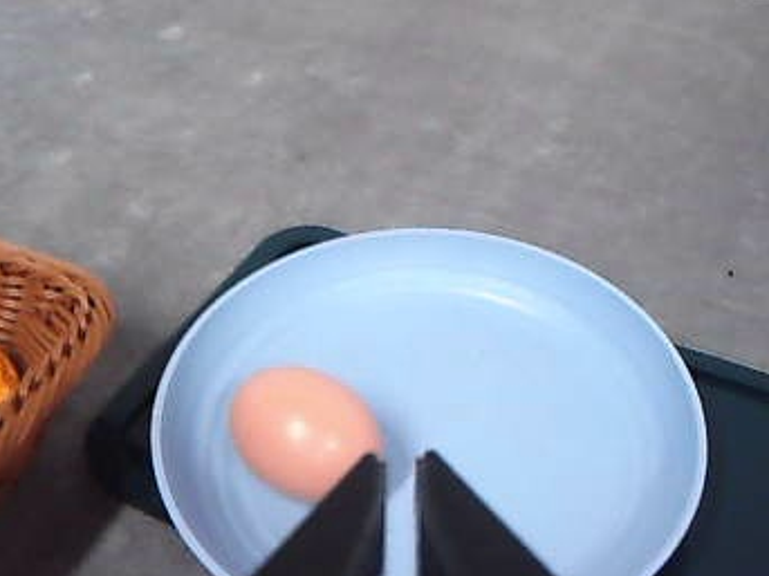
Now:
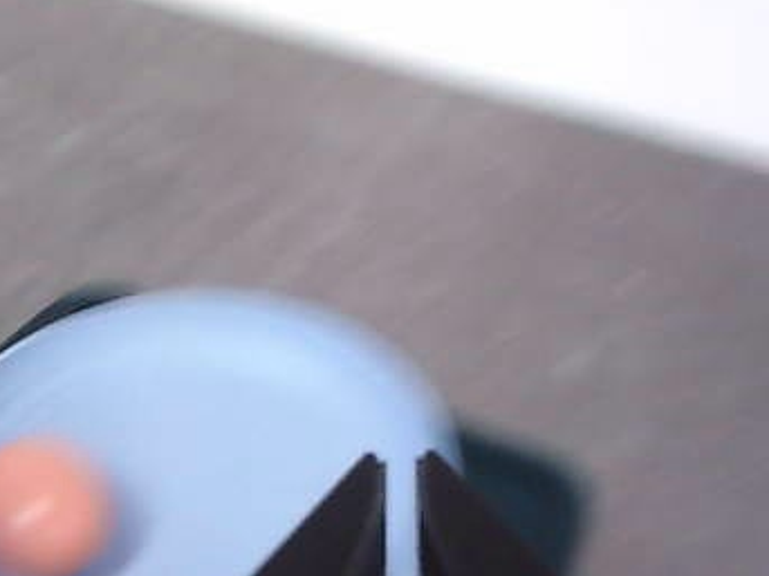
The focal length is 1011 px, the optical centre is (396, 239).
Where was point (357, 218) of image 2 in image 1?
[566, 133]
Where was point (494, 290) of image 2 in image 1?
[728, 202]
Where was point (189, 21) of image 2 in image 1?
out of view
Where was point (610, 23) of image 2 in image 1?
out of view
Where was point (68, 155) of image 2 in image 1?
[260, 90]
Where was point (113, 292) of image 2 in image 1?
[321, 228]
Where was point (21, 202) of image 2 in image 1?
[220, 142]
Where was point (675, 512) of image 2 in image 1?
out of view
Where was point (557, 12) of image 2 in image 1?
out of view
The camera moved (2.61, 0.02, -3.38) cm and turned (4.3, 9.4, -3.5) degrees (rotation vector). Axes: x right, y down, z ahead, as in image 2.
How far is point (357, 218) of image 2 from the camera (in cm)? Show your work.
Match in image 1: (566, 133)
Lens distortion: small
Without the rotation = (566, 133) rotated by (-4.3, -9.4, 3.5) degrees = (402, 216)
Disparity in x = 402 - 357 = 45 px
Pixels from centre = 402 - 396 = 6 px
Depth = (focal length * move right - pixels from centre * move ahead) / disparity = (1011 * 2.61 - 6 * (-3.38)) / 45 = (2638.71 - (-20.28)) / 45 = 2658.99 / 45 = 59.1 cm
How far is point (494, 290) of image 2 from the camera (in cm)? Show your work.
Match in image 1: (728, 202)
Lens distortion: small
Without the rotation = (728, 202) rotated by (-4.3, -9.4, 3.5) degrees = (552, 293)
Disparity in x = 552 - 494 = 58 px
Pixels from centre = 552 - 396 = 156 px
Depth = (focal length * move right - pixels from centre * move ahead) / disparity = (1011 * 2.61 - 156 * (-3.38)) / 58 = (2638.71 - (-527.28)) / 58 = 3165.99 / 58 = 54.6 cm
